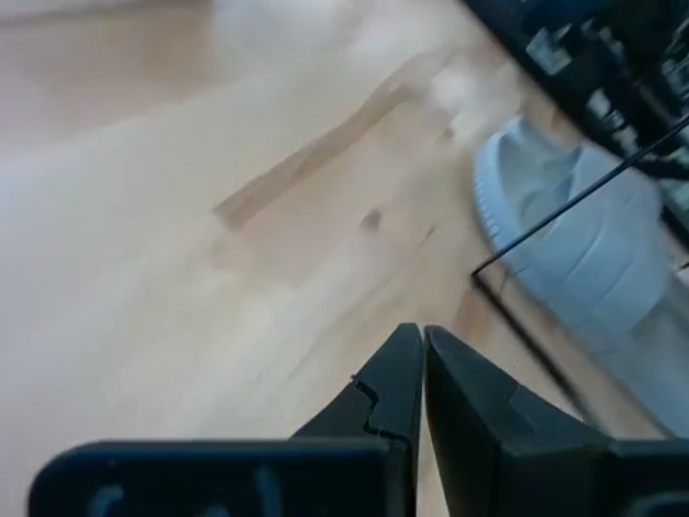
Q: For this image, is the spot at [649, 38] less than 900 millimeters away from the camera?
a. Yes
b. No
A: a
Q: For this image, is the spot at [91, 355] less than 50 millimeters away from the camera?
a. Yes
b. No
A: b
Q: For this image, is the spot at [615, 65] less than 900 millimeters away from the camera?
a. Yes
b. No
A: a
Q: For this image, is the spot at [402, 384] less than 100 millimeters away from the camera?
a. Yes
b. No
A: a
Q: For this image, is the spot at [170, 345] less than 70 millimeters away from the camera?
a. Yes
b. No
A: b
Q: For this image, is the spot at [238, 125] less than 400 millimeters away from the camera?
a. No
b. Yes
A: b
